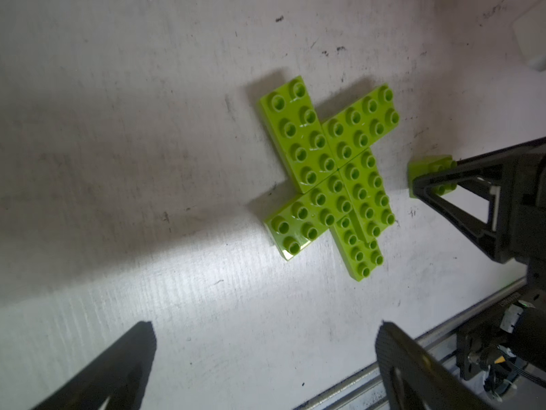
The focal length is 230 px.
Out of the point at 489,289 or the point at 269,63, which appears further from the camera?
the point at 489,289

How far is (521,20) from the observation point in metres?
0.244

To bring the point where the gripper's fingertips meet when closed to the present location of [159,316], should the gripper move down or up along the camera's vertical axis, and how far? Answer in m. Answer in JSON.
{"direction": "down", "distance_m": 0.018}

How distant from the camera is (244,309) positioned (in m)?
0.171

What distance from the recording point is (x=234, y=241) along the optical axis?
0.528ft

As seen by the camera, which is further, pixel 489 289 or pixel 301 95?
pixel 489 289

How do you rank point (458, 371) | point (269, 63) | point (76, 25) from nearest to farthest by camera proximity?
point (76, 25) < point (269, 63) < point (458, 371)

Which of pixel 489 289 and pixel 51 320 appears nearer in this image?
pixel 51 320

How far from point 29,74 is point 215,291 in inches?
5.94

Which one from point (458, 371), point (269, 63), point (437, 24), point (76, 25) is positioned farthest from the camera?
point (458, 371)

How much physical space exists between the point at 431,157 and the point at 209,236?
212 millimetres

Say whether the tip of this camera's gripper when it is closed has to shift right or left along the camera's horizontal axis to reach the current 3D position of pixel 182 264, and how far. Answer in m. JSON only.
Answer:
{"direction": "left", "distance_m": 0.057}

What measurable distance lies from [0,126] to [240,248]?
13.9 cm

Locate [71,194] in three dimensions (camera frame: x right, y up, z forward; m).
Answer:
(-0.110, 0.005, 0.121)

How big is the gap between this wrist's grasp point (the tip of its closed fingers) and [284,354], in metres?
0.118

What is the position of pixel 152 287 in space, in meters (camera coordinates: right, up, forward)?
(-0.077, -0.050, 0.144)

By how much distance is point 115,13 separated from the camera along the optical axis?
0.386 ft

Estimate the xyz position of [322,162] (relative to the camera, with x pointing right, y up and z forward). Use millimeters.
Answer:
(33, 27, 156)

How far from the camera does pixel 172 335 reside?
0.153 metres

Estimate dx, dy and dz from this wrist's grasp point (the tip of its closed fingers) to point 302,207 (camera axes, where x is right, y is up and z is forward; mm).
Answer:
(22, 49, 57)

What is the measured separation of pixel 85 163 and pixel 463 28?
1.051ft

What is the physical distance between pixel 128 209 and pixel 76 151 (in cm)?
3.8

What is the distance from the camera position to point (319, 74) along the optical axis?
16.8 cm

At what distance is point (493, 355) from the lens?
0.978 ft

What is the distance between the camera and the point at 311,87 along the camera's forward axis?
0.547 ft

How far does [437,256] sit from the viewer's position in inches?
9.79

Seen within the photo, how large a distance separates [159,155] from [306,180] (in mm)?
93
